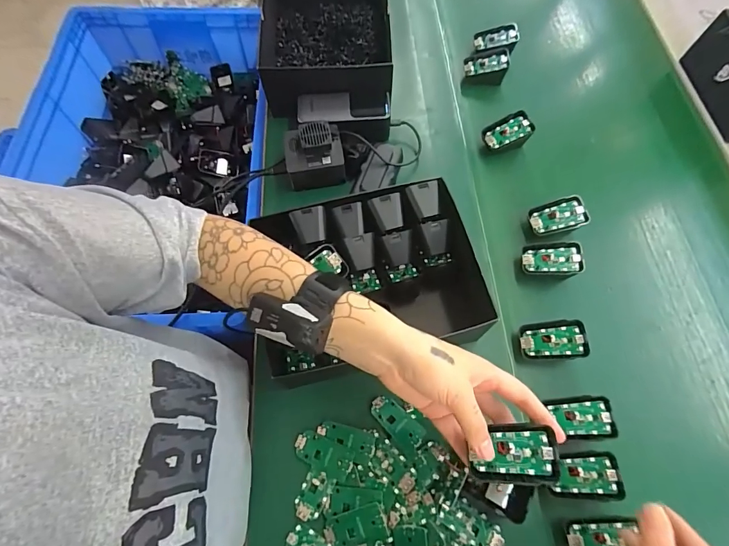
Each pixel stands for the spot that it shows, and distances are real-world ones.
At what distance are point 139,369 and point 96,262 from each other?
8.0 cm

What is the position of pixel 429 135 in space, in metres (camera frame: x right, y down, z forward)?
(0.099, -0.211, 0.592)

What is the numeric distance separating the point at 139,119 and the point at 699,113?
99.6 centimetres

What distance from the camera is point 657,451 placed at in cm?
41.7

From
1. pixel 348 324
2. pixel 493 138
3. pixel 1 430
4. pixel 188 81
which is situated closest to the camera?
pixel 1 430

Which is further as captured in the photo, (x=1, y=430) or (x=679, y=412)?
(x=679, y=412)

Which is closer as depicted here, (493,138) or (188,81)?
(493,138)

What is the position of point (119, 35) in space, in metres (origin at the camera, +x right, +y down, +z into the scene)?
(-0.501, -0.487, 0.790)

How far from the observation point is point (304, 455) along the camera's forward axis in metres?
0.409

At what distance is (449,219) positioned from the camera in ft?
1.441

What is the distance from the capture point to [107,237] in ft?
0.884

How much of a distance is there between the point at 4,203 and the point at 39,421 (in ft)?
0.402

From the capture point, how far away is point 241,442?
385mm

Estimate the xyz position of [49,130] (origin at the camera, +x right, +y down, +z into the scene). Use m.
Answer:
(-0.566, -0.257, 0.692)

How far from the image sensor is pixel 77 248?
0.246 m

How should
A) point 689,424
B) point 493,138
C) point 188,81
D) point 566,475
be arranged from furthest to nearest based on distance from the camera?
point 188,81, point 493,138, point 689,424, point 566,475

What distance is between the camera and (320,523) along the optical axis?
1.258ft

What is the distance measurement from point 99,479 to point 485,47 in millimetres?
751

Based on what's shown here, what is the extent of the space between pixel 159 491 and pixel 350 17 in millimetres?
703

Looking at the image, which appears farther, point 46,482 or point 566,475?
point 566,475

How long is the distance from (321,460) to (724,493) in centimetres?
42.4

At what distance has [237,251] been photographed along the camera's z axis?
34.3 cm

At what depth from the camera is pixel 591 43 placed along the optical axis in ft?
3.878
